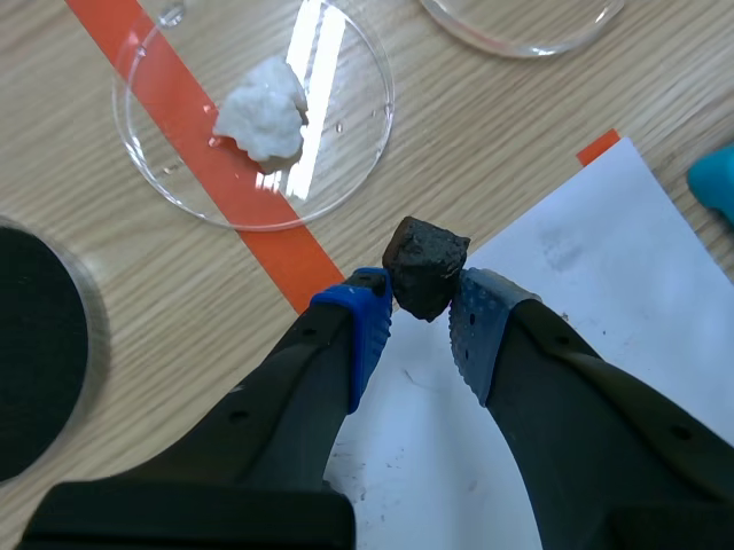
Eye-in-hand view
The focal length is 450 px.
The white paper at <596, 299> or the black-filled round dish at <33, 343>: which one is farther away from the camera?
white paper

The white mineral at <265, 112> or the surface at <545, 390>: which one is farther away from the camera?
white mineral at <265, 112>

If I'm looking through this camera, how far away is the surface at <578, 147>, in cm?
16.7

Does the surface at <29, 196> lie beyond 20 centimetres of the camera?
No.

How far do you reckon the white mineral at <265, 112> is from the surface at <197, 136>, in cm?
2.9

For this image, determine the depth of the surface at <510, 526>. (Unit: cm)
15.1

